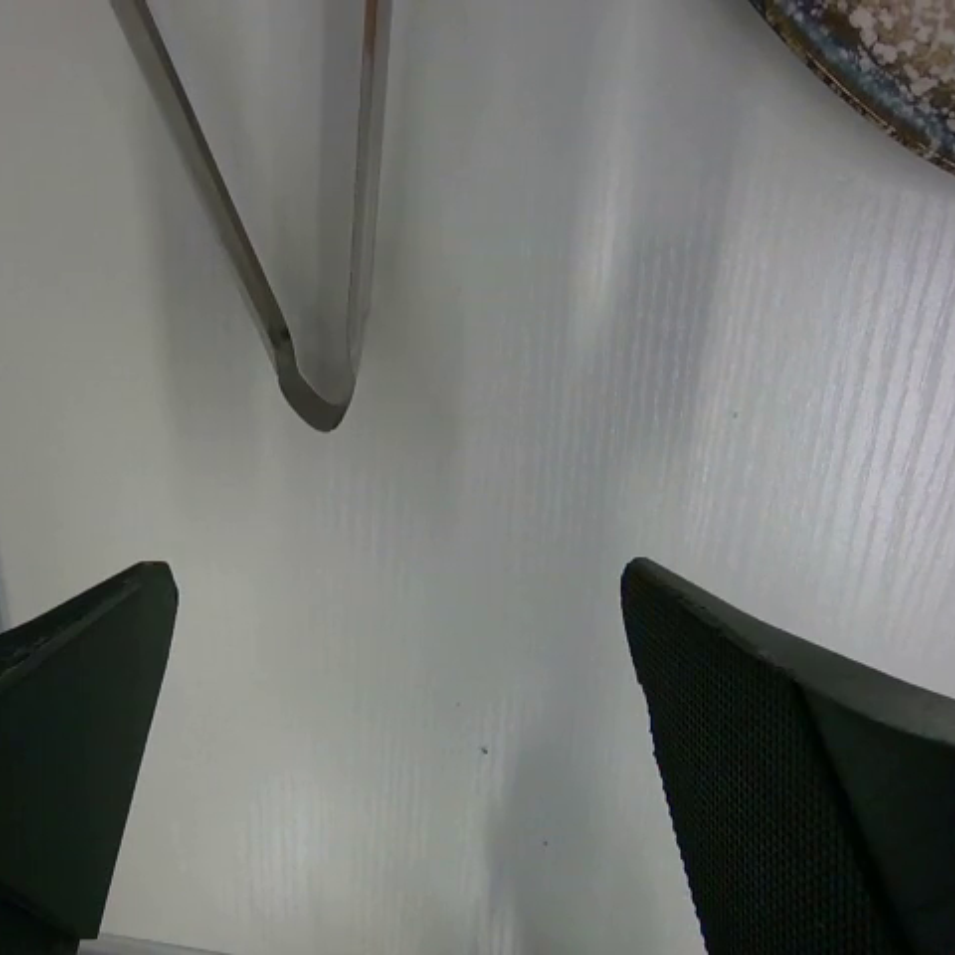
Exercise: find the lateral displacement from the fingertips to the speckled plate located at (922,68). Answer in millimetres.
111 millimetres right
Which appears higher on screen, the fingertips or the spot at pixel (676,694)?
the fingertips
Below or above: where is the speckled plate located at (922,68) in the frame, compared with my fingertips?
above
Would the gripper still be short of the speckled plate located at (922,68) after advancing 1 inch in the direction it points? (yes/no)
yes
